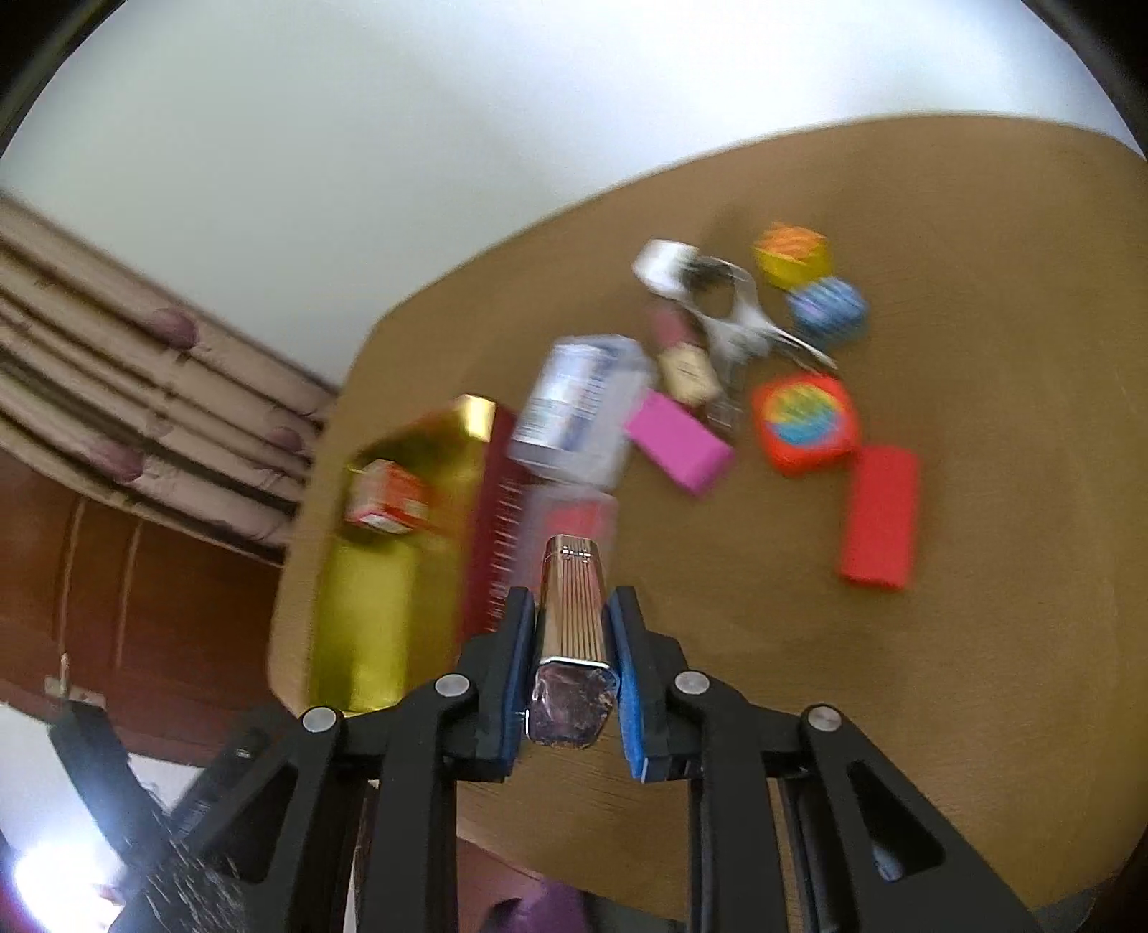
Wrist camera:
If arms enter from the left and right edges of the photo and the nearer arm always does the grasp, should the right arm take the red block located at column 880, row 524?
1. no
2. yes
-> 2
A person stands across from the camera looking straight at it. To that person, is the red block located at column 880, row 524 on the right or left side of the pink block located at column 679, row 446?
1. right
2. left
-> 2
